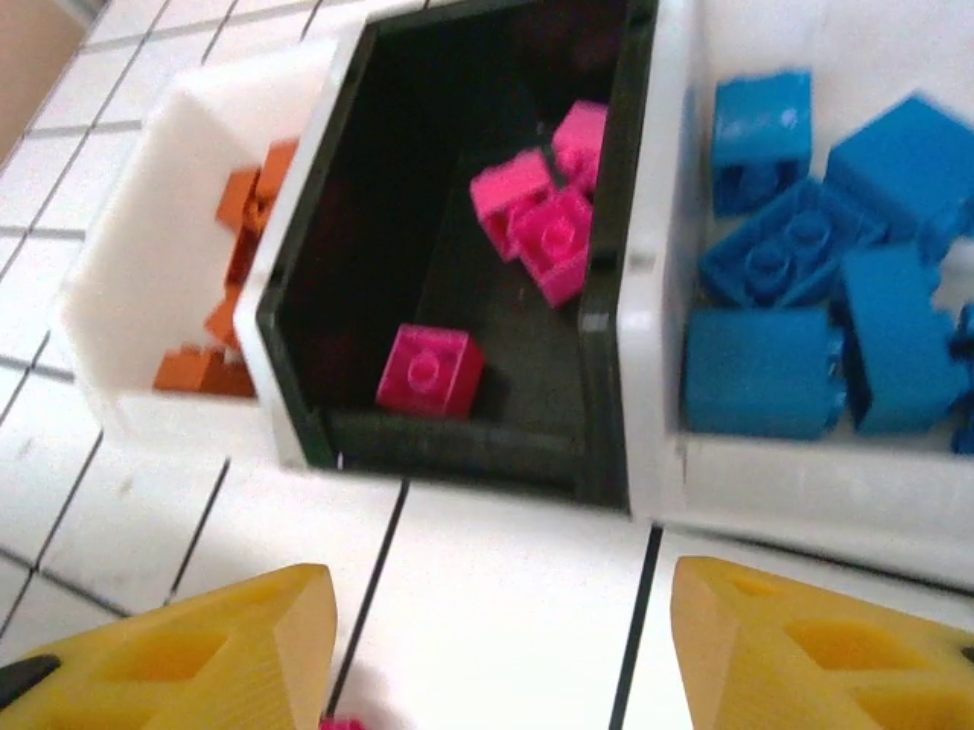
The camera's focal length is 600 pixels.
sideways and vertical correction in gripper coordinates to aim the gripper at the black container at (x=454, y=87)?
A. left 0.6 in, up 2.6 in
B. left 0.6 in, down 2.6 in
A. left 0.6 in, up 2.6 in
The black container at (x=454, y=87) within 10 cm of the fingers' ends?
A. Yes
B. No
B. No
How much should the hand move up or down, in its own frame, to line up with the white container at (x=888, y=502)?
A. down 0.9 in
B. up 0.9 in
A. down 0.9 in
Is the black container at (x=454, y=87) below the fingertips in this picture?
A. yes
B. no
B. no
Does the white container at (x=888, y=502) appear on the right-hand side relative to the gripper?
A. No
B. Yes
B. Yes
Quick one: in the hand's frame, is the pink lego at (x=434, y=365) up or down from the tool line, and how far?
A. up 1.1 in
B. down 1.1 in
B. down 1.1 in
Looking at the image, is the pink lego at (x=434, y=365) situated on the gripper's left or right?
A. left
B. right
A. left
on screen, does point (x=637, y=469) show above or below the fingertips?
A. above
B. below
A. above
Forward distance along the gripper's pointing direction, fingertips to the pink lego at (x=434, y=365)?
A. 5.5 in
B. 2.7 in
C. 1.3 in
A. 5.5 in
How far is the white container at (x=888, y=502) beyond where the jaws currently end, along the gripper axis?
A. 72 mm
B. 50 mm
B. 50 mm
